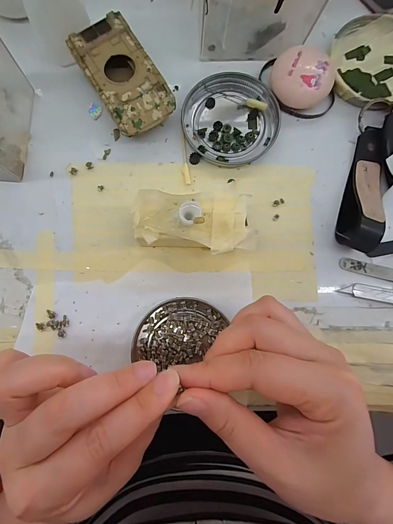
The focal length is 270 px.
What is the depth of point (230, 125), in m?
0.23
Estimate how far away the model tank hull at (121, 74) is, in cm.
22.7
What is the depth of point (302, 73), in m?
0.21
